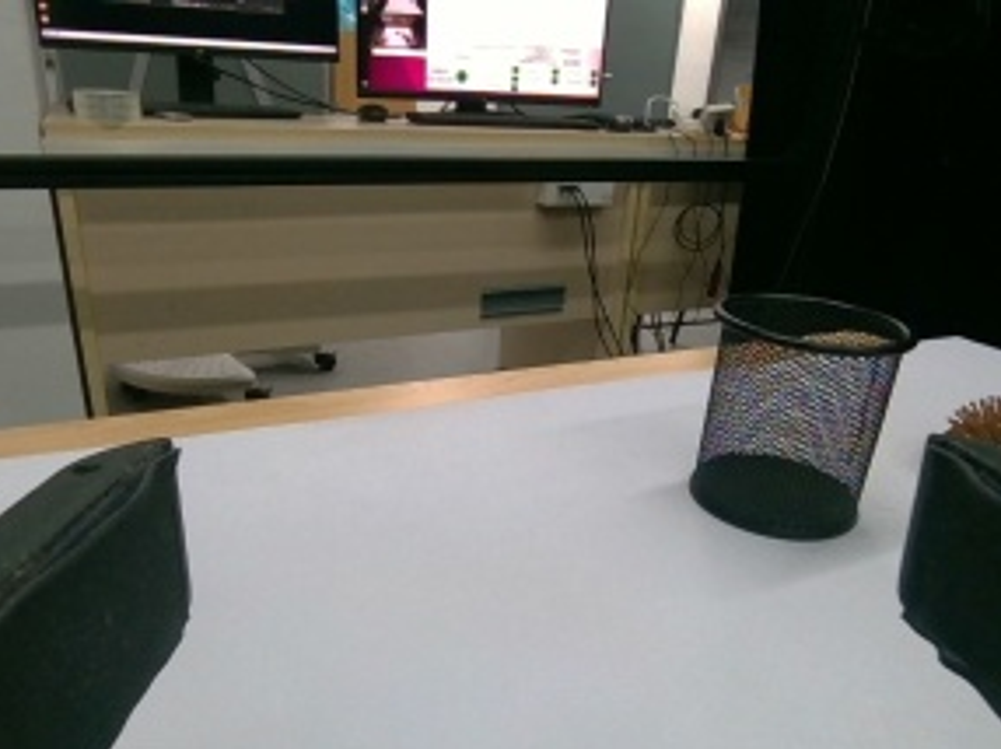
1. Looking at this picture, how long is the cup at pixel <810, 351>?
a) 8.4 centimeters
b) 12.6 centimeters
b
